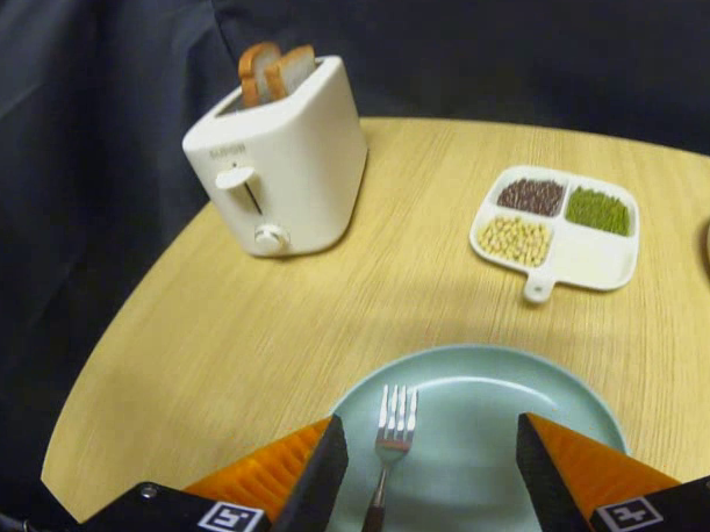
(1) Work out how far the toaster at <279, 167> is from the camera's viewpoint. I need it in metres. Leave out the unit.
Solution: 0.316
(2) What's the camera's distance to the divided dish at <558, 230>, in metres? Leave out the unit.
Solution: 0.338
(3) Note to self: check how much farther the point at <345, 1> is from the camera than the point at <163, 387>. I need it in metres. Leave out the unit.
Solution: 0.205
(4) distance camera the green plate at <479, 519>
I need it in metres. Leave out the unit.
Solution: 0.190
(5) How far back from the lens is the wooden table at <237, 346>, in metres? Leave out the unit.
Solution: 0.355
